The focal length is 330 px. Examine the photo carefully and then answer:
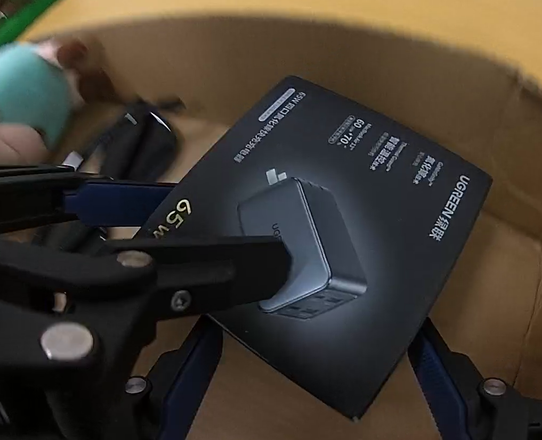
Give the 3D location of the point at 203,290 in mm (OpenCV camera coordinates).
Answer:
(-16, 16, 72)

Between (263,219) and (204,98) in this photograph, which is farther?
(204,98)

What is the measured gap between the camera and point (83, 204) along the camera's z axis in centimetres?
12.5

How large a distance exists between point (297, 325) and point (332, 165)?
59 millimetres

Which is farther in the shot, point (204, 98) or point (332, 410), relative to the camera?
point (204, 98)

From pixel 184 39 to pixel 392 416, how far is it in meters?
0.223

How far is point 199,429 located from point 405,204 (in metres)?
0.140

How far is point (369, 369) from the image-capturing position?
88 millimetres

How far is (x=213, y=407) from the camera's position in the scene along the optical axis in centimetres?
13.9

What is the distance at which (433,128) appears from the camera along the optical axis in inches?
5.35

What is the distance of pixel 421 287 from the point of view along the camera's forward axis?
9.6 centimetres

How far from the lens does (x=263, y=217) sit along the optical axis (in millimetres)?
108

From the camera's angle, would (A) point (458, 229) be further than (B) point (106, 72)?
No

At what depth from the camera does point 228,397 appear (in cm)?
14.0

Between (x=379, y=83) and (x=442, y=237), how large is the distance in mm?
76

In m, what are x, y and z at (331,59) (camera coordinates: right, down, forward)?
(0.026, -0.074, 0.137)

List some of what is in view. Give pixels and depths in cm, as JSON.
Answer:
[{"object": "black charger box", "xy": [354, 224], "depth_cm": 10.8}, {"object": "open cardboard tray", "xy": [364, 75], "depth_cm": 13.4}]

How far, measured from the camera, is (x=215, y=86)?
0.187 m
